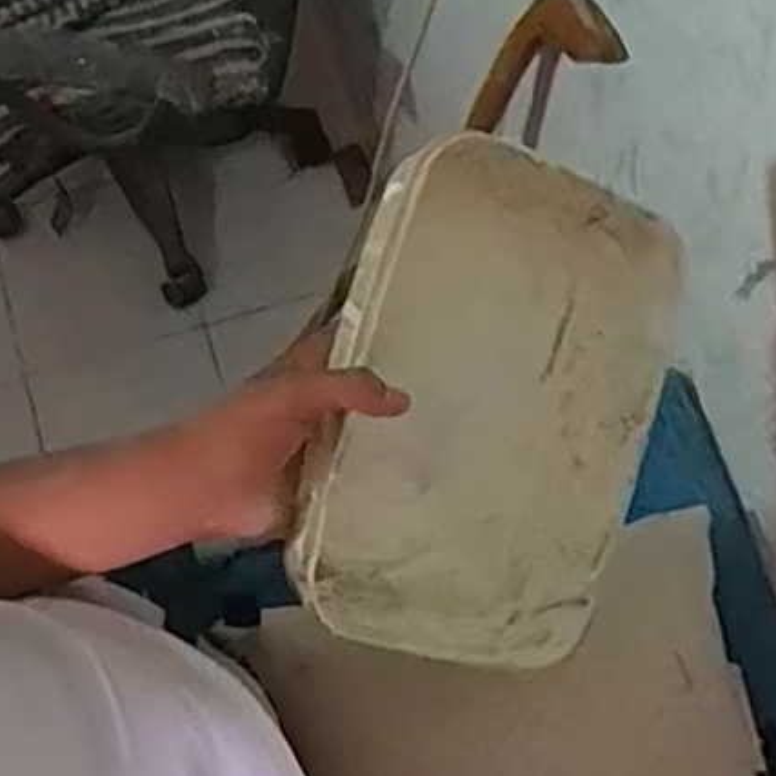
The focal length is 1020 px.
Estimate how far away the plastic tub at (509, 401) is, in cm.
57.3
